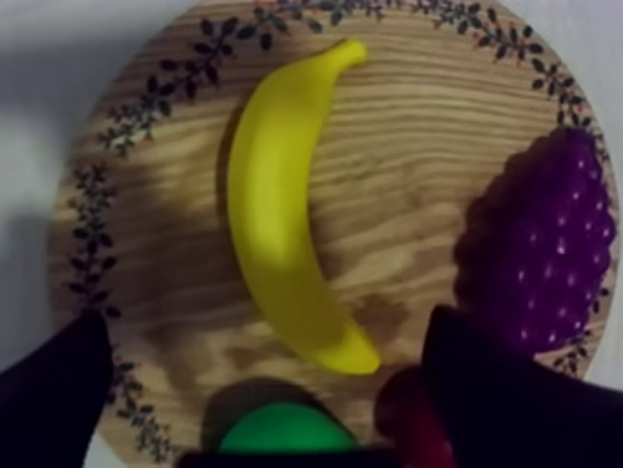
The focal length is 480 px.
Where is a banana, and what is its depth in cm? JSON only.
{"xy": [286, 238], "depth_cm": 19.2}
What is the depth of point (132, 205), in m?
0.214
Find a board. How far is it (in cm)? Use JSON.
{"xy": [406, 187], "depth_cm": 23.6}
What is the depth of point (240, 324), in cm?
23.5
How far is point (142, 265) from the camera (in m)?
0.221
